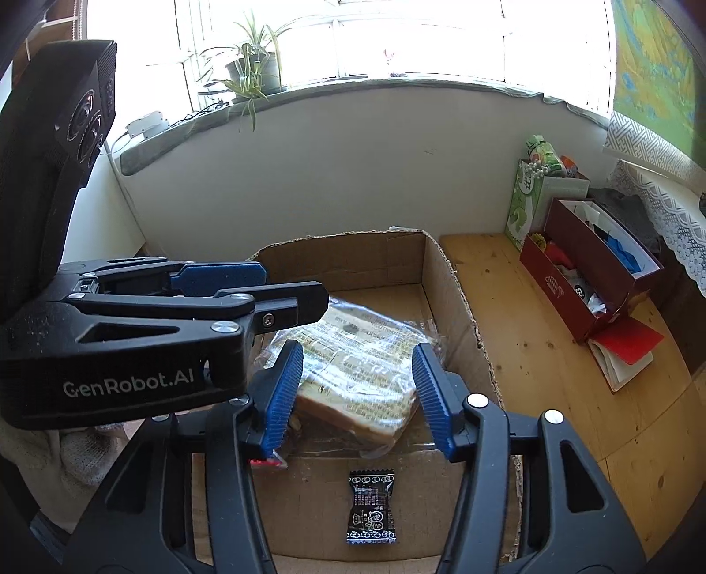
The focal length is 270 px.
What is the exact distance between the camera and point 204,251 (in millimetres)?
748

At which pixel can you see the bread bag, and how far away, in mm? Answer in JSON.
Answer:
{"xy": [353, 353], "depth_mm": 171}

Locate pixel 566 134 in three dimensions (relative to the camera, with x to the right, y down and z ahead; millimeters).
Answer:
(590, -403, 503)

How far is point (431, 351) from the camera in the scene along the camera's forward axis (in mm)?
104

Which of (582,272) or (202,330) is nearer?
(202,330)

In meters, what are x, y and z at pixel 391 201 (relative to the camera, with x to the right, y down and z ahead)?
(0.096, -0.199, 0.679)

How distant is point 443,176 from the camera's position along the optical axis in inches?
24.90

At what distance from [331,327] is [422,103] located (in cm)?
56.3

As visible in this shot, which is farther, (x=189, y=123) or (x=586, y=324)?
(x=189, y=123)

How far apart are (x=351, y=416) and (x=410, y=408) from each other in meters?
0.035

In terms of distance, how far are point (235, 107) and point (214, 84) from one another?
63.8cm

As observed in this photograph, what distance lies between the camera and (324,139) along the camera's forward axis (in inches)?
22.24

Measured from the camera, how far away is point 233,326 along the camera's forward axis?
0.063 meters

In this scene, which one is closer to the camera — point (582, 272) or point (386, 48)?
point (582, 272)

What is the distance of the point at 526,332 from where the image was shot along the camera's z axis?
0.483 metres

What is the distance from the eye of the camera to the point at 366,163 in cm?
60.7

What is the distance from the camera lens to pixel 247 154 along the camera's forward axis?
1.874ft

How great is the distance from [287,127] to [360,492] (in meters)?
0.646
